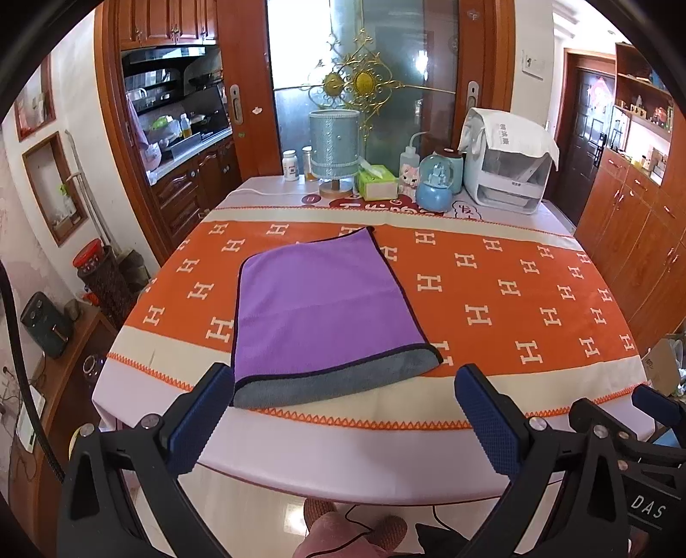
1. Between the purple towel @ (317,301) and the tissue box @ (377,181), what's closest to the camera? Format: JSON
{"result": "purple towel"}
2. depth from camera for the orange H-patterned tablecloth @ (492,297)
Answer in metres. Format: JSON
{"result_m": 0.440}
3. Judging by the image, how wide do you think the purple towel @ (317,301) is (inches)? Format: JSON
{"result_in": 11.6}
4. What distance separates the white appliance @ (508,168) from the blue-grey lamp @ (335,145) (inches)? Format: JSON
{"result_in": 19.7}
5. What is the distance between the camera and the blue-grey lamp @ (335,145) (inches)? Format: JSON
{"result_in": 23.6}
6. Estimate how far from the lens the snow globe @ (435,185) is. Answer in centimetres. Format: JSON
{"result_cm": 61.7}
